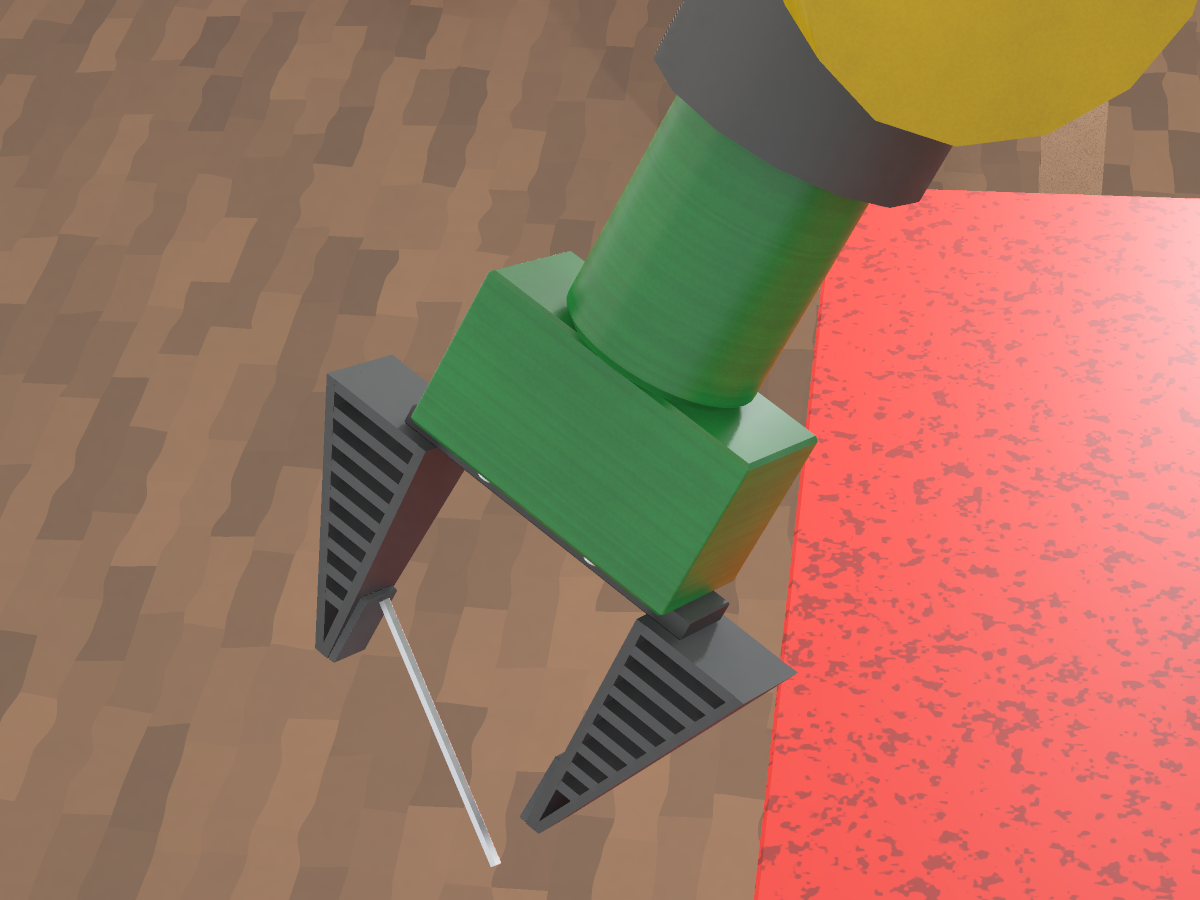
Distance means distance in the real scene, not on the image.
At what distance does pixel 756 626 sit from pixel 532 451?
2.038 m

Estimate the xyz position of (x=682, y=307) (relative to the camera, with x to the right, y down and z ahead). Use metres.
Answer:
(0.019, -0.033, 0.707)

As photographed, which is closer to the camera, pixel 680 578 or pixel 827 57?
pixel 827 57

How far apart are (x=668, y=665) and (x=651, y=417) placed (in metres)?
0.063

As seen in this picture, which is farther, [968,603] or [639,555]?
[968,603]

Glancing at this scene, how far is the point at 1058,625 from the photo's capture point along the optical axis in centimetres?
142.1

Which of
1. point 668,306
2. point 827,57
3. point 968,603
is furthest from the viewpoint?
point 968,603

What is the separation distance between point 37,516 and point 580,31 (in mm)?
1113

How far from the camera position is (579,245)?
10.901 feet

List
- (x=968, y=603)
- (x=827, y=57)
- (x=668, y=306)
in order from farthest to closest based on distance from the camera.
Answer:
(x=968, y=603) > (x=668, y=306) > (x=827, y=57)

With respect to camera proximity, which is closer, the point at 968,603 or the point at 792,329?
the point at 792,329

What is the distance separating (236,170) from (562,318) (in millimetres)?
2792

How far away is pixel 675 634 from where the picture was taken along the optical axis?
2.426ft

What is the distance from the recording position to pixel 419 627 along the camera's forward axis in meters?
2.777

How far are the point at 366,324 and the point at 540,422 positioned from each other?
2.480 metres

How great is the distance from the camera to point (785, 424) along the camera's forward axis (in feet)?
2.433

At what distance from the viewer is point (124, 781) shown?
261.2 cm

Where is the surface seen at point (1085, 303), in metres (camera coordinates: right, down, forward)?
(0.260, -0.079, 1.650)

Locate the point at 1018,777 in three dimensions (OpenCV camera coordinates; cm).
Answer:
(18.1, 14.2, 133.4)

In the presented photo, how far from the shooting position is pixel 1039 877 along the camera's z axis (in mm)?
1282

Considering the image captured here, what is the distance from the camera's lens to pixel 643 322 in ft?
2.334

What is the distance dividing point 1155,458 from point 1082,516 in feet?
0.209

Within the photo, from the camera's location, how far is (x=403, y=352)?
315.6 centimetres
